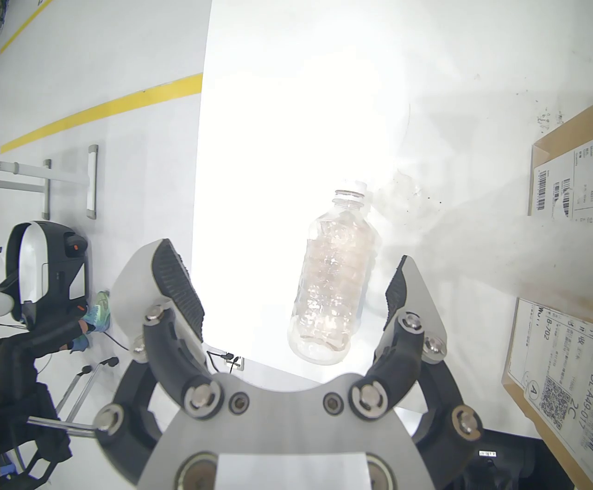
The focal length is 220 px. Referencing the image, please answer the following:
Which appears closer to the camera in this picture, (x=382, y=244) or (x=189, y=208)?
(x=382, y=244)

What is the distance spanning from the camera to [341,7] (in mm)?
242

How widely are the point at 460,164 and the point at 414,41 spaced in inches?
5.58

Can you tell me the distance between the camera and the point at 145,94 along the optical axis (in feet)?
3.942

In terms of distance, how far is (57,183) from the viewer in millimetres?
1539

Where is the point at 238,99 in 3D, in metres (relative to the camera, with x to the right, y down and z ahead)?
(-0.069, -0.203, 0.298)

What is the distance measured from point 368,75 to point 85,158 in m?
1.913

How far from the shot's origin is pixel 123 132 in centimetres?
126.8

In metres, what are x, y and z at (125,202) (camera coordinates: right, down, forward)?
(-0.959, -0.263, 1.270)

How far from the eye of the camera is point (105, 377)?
4.648 feet

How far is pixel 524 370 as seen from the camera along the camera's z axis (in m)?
0.182

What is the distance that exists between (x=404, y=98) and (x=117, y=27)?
2.088 meters

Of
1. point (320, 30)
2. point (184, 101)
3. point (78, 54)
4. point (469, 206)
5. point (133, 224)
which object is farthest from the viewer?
point (78, 54)

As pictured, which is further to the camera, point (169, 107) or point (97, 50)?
point (97, 50)

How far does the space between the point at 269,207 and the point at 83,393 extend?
195.1cm

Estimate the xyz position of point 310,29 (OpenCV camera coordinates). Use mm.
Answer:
(27, -268, 257)

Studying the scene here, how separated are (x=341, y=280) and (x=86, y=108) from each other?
2.117m

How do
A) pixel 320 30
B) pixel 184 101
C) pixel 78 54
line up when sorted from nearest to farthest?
pixel 320 30 → pixel 184 101 → pixel 78 54

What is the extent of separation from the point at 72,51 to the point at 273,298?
2586 mm

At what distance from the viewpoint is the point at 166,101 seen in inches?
45.15

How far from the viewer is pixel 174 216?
1141 mm

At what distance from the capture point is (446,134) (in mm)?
215
